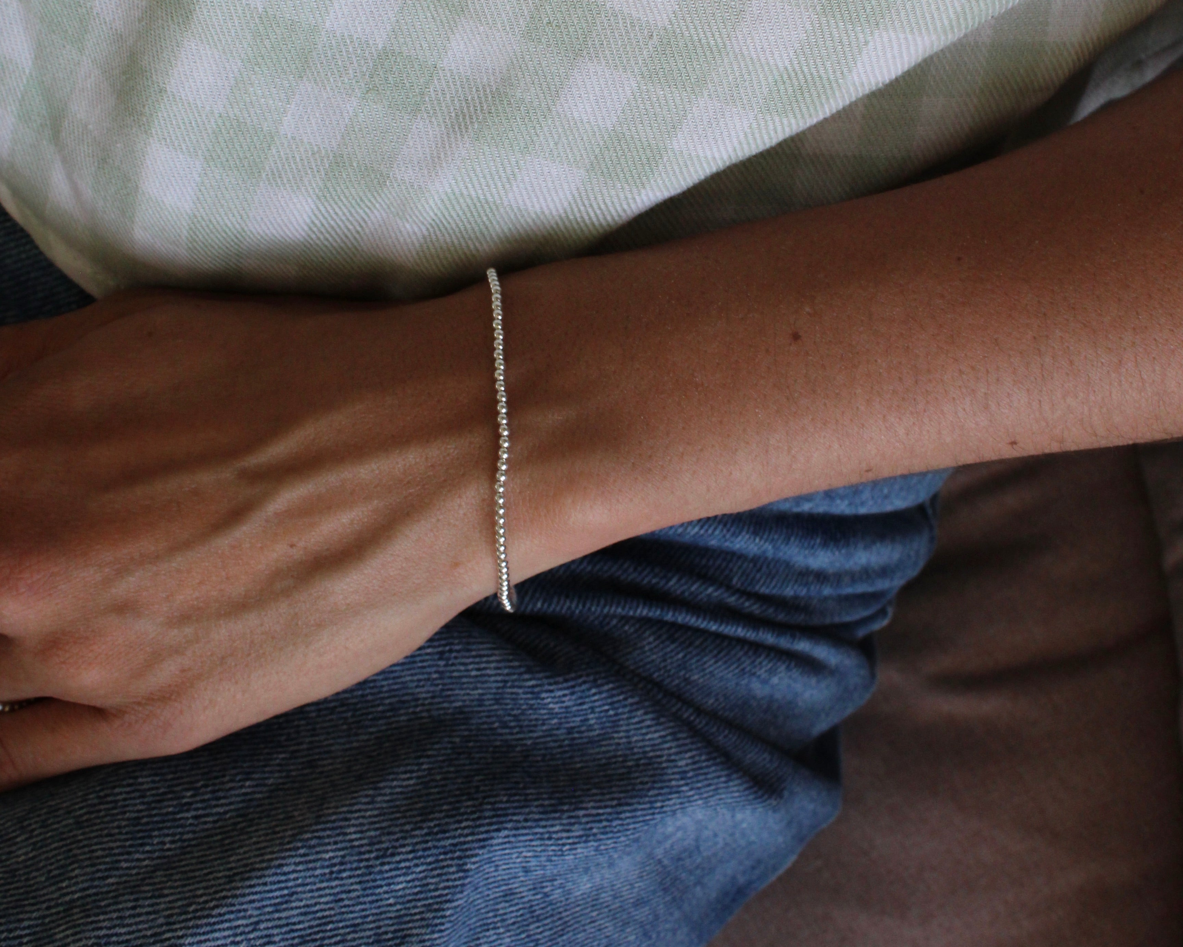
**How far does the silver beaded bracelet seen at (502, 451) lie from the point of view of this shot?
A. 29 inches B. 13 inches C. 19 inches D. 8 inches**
D

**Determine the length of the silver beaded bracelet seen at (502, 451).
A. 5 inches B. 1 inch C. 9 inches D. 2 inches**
D

